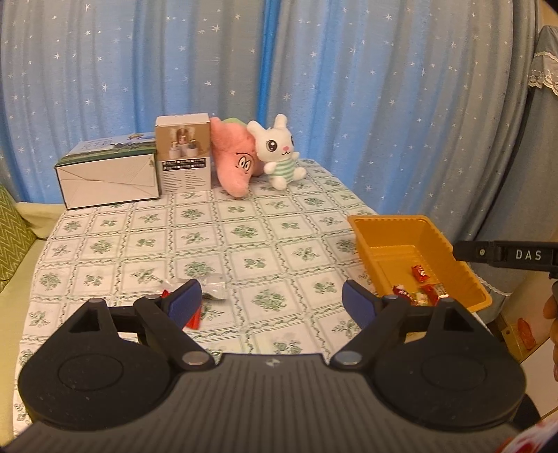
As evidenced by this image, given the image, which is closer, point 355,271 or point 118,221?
point 355,271

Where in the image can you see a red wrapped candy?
[194, 319]

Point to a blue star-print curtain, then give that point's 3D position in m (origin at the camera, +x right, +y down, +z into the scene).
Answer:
[140,70], at (-0.467, -0.530, 0.723)

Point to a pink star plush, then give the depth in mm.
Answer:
(234, 162), 641 mm

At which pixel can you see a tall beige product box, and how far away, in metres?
(183,157), 0.593 metres

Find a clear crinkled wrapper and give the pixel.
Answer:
[215,289]

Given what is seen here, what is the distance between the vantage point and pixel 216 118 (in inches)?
23.56

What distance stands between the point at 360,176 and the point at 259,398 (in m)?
1.064

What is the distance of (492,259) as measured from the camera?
154 mm

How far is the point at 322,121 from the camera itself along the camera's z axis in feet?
2.900

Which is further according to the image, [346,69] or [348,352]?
[346,69]

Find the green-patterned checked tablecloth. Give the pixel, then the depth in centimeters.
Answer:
(244,230), 53.2 centimeters

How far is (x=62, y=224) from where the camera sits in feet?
1.569

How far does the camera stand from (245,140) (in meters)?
0.646

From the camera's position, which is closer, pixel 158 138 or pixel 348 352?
pixel 348 352

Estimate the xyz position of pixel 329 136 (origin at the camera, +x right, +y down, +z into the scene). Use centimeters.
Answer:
(21.3, -31.3, 92.0)

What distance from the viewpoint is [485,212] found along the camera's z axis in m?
1.002

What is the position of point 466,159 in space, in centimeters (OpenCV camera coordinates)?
(88.3, -27.9, 92.3)

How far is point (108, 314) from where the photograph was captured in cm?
7.5

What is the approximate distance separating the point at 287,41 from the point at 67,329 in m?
0.842

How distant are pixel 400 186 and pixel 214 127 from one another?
33.93 inches

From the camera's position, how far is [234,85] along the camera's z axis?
712 millimetres

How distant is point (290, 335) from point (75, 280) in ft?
1.270
